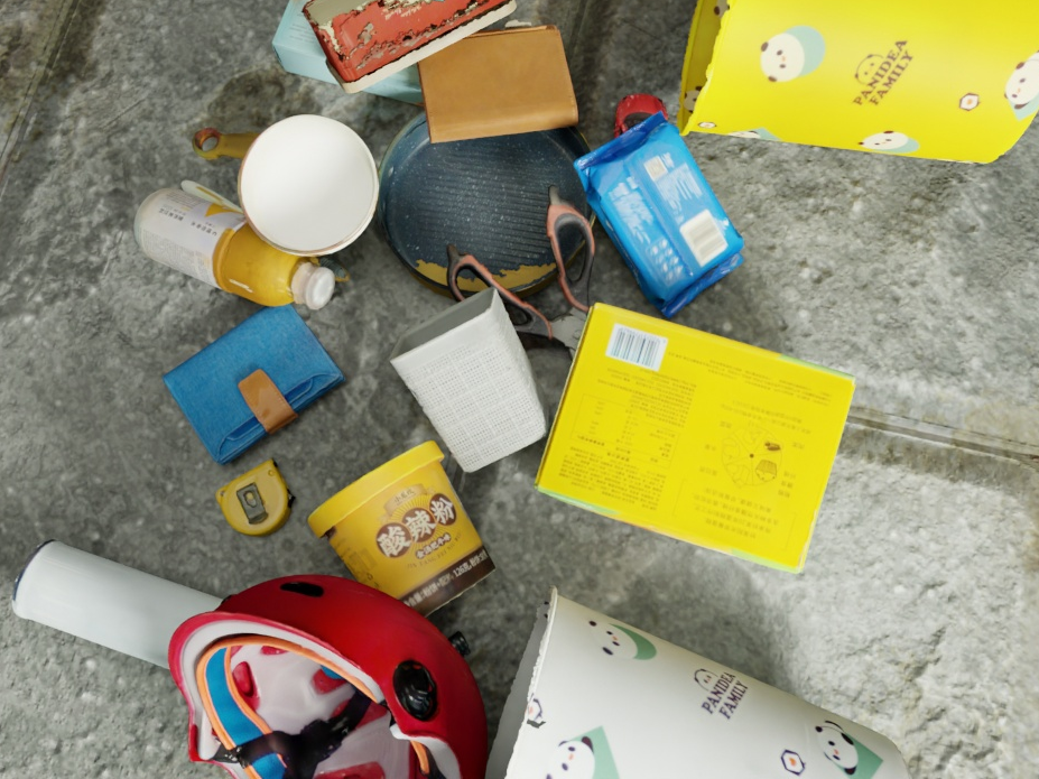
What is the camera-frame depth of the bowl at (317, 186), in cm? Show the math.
Opposite edges: (237, 186), (379, 186)
Physical span parallel to the image plane ≈ 11.8 cm
Span in pixels = 379 − 237 = 142 px
Focal length ≈ 1030 px
Distance = focal length × physical span / span in pixels = 1030 × 11.8 / 142 = 85.6 cm
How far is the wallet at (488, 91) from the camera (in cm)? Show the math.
Opposite edges: (422, 93), (569, 74)
Physical span parallel to the image plane ≈ 13.0 cm
Span in pixels = √((569 − 422)² + (93 − 74)²) = 148 px
Distance = focal length × physical span / span in pixels = 1030 × 13.0 / 148 = 90.5 cm
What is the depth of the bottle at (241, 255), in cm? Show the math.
Opposite edges: (138, 209), (333, 294)
Physical span parallel to the image plane ≈ 18.6 cm
Span in pixels = √((333 − 138)² + (294 − 209)²) = 213 px
Distance = focal length × physical span / span in pixels = 1030 × 18.6 / 213 = 89.9 cm
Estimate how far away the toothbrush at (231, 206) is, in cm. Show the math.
Opposite edges: (184, 180), (350, 279)
Physical span parallel to the image plane ≈ 17.7 cm
Span in pixels = √((350 − 184)² + (279 − 180)²) = 193 px
Distance = focal length × physical span / span in pixels = 1030 × 17.7 / 193 = 94.5 cm
